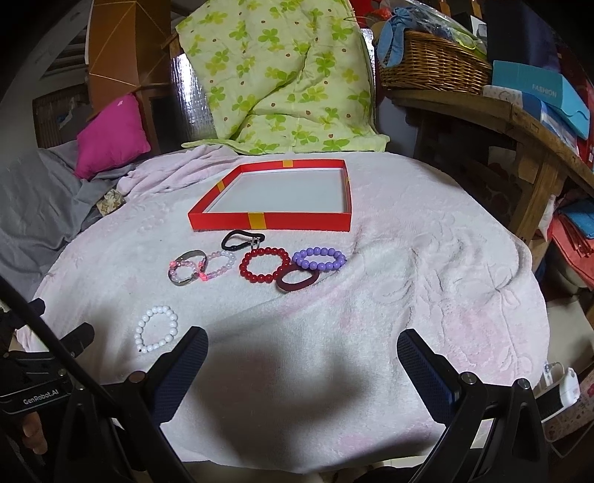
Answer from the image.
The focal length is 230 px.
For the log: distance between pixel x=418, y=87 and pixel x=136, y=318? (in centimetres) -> approx. 90.2 cm
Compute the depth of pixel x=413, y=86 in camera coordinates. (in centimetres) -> approx. 50.5 cm
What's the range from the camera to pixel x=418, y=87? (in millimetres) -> approx. 495 mm
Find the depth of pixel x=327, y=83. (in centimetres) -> approx. 77.4 cm
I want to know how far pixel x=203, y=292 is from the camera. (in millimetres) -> approx. 258 mm
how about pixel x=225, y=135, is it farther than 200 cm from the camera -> no
